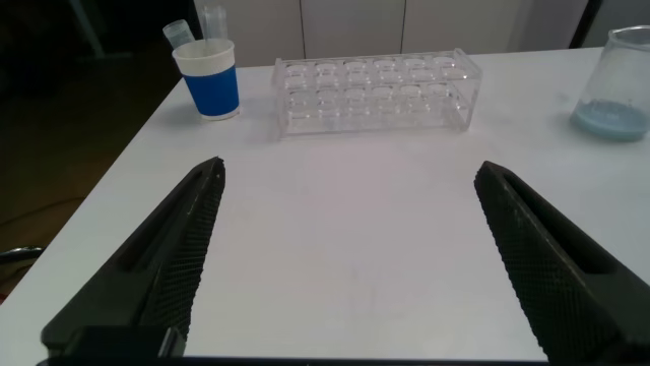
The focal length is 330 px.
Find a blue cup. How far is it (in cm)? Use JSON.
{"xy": [201, 72], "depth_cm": 41.1}
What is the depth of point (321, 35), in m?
1.325
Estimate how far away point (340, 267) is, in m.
0.268
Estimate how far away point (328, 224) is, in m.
0.303
